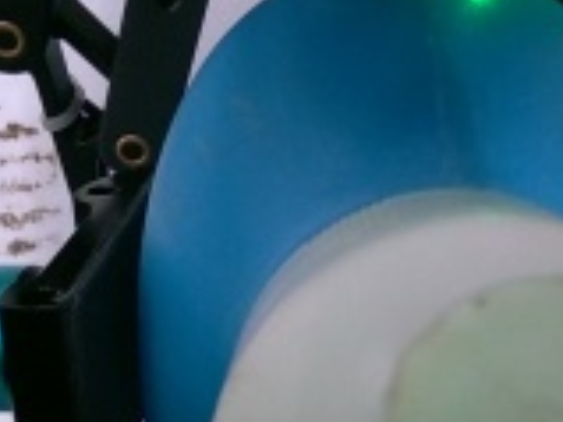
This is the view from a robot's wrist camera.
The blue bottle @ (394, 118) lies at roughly 75 mm from the camera.
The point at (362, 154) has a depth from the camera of 73 mm.
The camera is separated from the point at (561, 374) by 53 mm.
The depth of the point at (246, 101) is 80 mm.
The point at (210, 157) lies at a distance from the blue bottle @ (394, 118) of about 20 mm.
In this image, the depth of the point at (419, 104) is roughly 75 mm.
